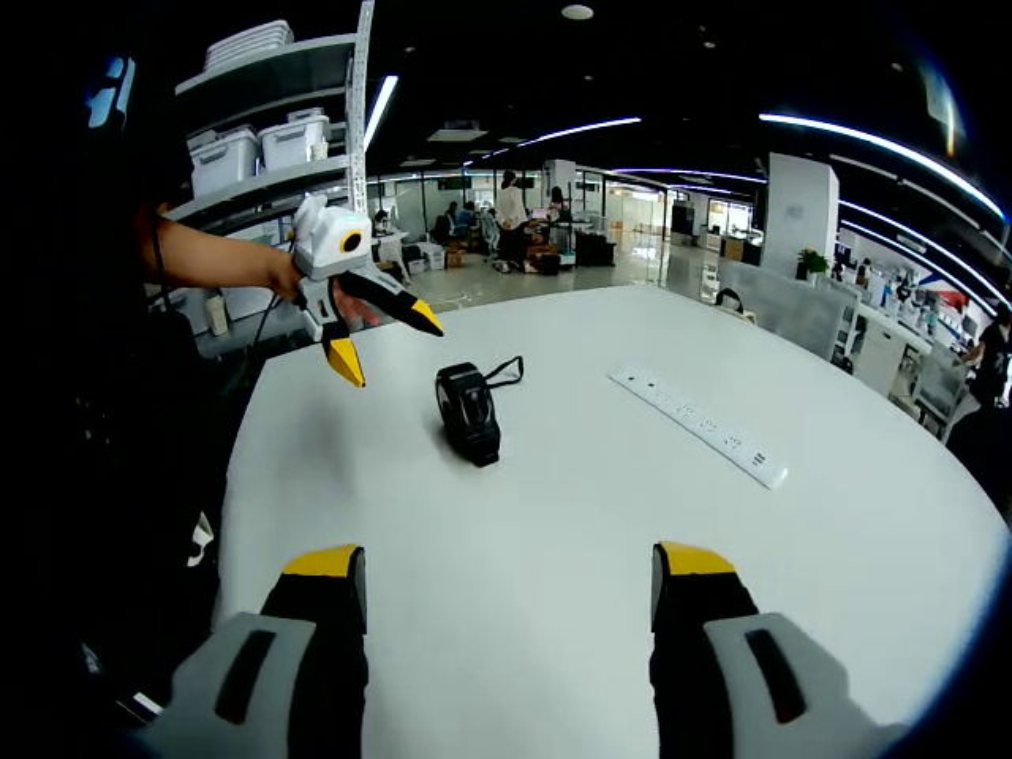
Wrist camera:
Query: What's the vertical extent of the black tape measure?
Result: 83 millimeters
